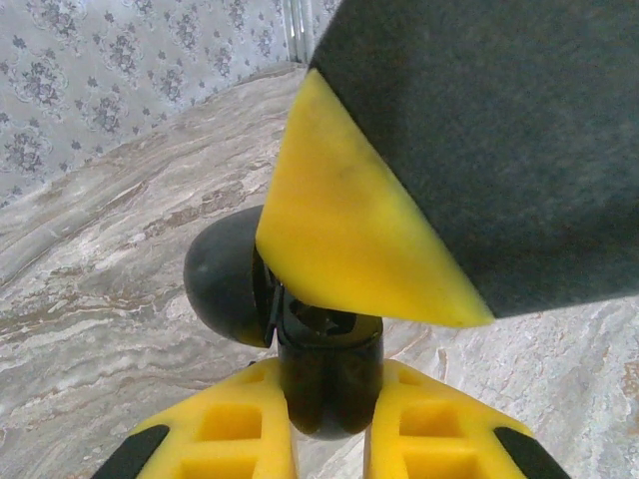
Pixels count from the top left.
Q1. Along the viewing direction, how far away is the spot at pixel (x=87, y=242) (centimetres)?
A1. 39.7 cm

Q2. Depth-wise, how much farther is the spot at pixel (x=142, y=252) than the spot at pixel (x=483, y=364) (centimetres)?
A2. 10.9 cm

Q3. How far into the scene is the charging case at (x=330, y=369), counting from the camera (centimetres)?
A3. 6.6 cm

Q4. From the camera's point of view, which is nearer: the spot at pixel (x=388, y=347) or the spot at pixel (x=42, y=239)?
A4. the spot at pixel (x=388, y=347)

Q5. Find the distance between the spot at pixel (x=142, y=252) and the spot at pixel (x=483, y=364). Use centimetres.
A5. 31.7 cm

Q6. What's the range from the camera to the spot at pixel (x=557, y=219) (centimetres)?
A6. 3.9 cm

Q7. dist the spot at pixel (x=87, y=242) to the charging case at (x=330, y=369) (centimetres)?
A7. 41.2 cm

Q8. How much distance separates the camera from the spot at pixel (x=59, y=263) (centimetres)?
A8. 37.7 cm

